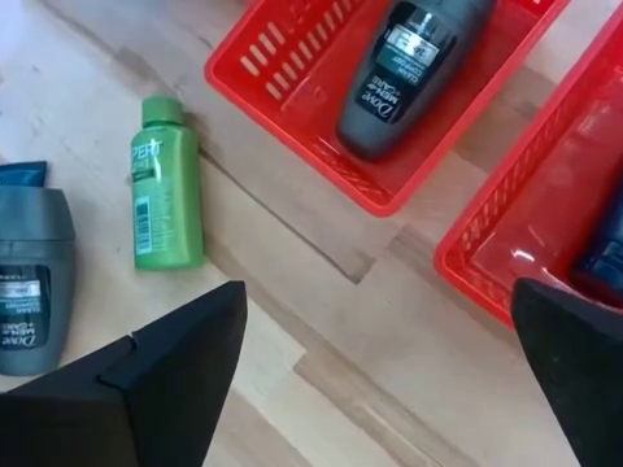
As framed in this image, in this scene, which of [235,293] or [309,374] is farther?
[309,374]

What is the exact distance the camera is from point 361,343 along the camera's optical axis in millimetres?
221

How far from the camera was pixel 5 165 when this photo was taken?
29.6cm

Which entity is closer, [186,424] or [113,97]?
[186,424]

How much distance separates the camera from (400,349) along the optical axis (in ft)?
0.71

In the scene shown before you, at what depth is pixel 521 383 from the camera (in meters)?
0.20

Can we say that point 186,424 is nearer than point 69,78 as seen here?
Yes

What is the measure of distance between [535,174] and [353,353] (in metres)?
0.13

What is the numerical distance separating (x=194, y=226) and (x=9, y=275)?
103 millimetres

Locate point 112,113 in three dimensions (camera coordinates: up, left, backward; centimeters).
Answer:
(7.7, 12.7, -28.4)

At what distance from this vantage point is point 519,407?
195 millimetres

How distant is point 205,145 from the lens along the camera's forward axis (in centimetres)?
26.1

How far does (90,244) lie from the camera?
0.909ft

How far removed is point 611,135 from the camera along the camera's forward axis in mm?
195

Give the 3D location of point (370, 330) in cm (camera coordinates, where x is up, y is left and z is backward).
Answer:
(-5.1, -3.1, -22.1)

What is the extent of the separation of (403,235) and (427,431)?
10.0cm

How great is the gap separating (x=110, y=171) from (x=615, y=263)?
28.2 cm
